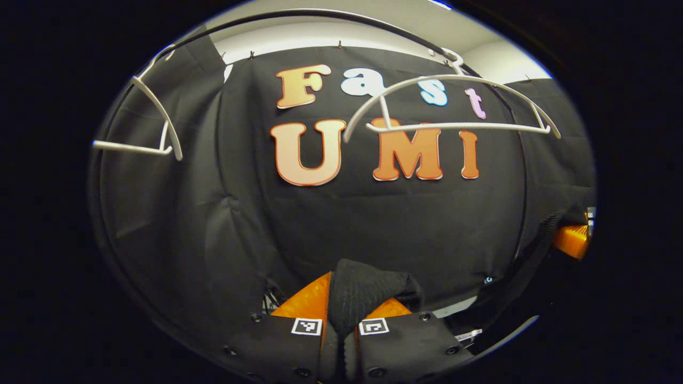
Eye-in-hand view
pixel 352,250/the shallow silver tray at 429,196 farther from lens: can't see any shallow silver tray
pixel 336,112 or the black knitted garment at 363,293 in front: the black knitted garment at 363,293
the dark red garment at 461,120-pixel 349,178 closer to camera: not in this picture
